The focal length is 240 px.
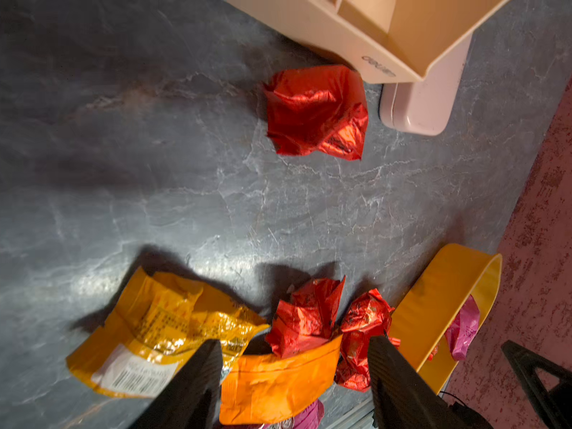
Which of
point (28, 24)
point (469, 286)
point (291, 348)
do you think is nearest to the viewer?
point (28, 24)

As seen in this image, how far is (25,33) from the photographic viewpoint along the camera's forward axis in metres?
0.094

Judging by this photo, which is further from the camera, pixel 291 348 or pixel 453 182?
pixel 453 182

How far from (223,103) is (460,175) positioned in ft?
1.115

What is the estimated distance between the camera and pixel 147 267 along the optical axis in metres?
0.145

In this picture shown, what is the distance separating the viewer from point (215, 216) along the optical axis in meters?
0.157

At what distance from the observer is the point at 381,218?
25.8 cm

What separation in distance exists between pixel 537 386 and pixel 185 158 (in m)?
0.398

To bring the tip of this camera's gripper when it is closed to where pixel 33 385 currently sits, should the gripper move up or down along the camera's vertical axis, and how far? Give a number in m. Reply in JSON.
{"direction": "down", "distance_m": 0.035}

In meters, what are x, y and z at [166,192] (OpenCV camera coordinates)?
(-0.067, -0.012, 0.137)

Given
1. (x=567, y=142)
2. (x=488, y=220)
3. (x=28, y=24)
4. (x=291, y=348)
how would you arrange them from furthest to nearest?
(x=567, y=142) → (x=488, y=220) → (x=291, y=348) → (x=28, y=24)

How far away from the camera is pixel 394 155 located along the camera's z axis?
0.235 m

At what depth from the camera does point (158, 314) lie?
0.129 m

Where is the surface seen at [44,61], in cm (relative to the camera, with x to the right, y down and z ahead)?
(-9.6, -5.7, 9.9)

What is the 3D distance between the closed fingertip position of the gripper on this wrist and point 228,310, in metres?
0.077

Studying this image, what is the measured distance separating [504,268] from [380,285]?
51.8 cm

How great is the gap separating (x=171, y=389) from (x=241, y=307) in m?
0.102

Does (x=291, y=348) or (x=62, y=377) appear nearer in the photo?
(x=62, y=377)

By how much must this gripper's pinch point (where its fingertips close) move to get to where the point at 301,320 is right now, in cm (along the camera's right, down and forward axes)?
(0.8, 2.5, 8.6)

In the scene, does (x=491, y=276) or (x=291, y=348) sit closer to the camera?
(x=291, y=348)

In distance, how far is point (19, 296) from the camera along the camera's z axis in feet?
0.388

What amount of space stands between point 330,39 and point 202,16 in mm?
66

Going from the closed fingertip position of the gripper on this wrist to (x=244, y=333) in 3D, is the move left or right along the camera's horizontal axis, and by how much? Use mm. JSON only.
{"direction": "left", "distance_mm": 33}

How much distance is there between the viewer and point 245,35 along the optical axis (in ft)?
0.437

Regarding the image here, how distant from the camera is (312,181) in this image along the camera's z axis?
191 mm

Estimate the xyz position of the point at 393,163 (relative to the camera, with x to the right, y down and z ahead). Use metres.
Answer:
(0.110, -0.048, 0.240)

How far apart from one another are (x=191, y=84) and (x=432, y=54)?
0.145 m
